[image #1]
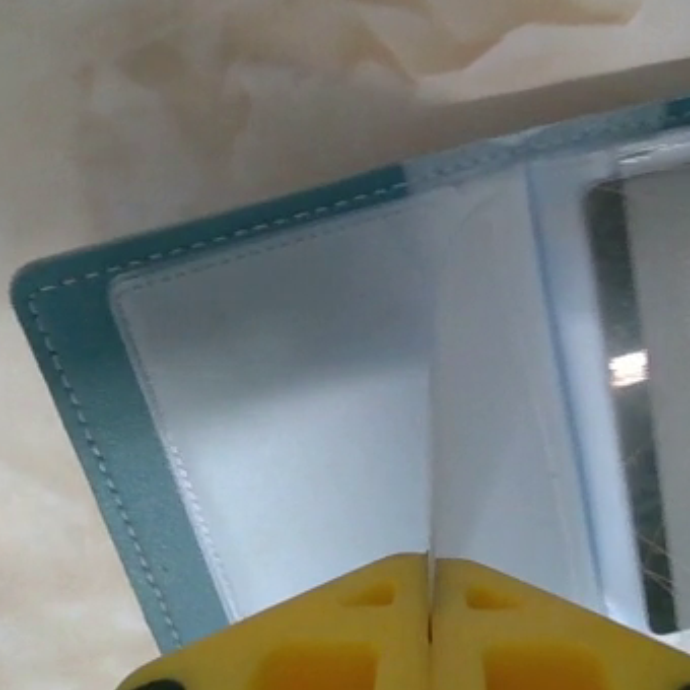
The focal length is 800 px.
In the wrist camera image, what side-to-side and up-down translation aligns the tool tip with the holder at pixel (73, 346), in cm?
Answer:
left 6.1; up 0.7
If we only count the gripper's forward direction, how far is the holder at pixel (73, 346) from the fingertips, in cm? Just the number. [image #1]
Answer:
4.8
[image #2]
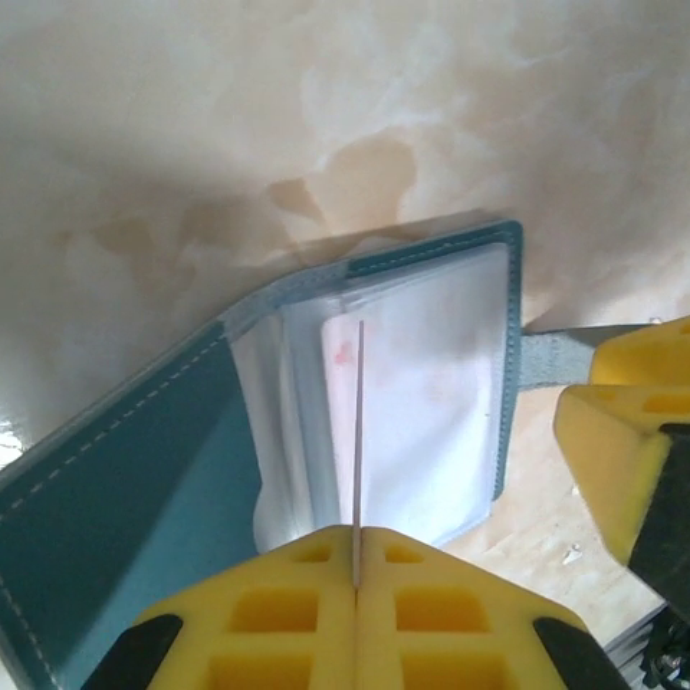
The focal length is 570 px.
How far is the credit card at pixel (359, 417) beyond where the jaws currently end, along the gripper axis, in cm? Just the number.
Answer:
5.1
